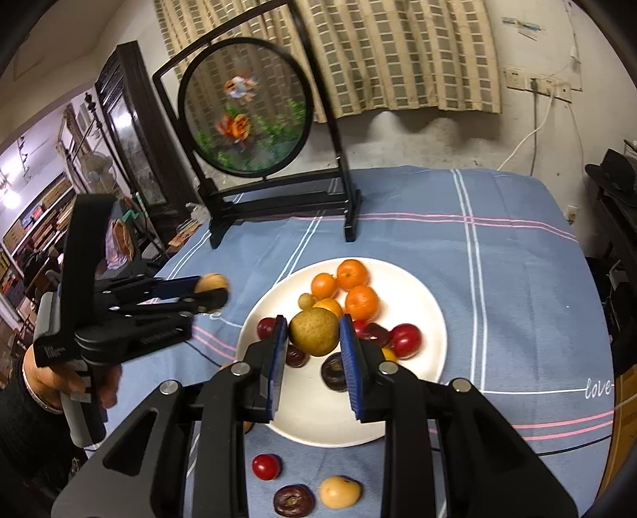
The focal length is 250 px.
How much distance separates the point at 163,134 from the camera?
1.21m

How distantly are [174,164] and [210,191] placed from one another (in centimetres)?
115.0

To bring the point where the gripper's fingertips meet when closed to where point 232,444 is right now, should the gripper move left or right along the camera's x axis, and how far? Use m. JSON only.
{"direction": "left", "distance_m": 0.021}

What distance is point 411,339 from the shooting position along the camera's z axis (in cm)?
23.5

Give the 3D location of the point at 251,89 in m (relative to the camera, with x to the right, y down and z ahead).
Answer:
(-0.114, -0.302, 0.346)

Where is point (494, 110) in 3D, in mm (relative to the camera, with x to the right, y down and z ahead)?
(603, -504, 538)

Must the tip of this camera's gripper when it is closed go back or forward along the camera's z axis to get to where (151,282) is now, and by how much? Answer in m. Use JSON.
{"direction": "forward", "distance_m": 0.065}

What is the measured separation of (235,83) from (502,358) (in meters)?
0.57

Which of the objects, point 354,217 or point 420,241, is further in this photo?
point 354,217

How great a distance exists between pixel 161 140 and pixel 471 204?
1663 millimetres

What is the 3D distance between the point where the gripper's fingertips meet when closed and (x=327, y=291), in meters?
0.20

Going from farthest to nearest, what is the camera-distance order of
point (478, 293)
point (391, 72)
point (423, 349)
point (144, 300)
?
point (391, 72) > point (478, 293) > point (423, 349) > point (144, 300)

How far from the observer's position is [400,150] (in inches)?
37.35

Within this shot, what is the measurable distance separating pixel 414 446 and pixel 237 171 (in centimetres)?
53.5

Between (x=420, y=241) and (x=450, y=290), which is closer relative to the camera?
(x=450, y=290)

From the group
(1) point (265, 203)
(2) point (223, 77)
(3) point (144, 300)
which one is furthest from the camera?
(1) point (265, 203)

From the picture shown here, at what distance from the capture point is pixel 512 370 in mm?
184

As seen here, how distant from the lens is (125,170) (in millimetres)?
1403

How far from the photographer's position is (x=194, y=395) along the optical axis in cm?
6.5

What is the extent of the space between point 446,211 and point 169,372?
1.828 ft

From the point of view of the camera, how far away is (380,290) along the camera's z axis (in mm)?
324

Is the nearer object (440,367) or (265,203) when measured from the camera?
(440,367)

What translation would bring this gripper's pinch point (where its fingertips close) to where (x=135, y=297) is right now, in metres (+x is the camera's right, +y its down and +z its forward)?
(-0.164, -0.003, 0.047)

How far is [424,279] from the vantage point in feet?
1.04

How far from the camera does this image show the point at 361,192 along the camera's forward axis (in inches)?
21.15

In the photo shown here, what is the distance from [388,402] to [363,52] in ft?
3.41

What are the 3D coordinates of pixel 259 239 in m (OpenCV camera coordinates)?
(-0.120, -0.044, 0.518)
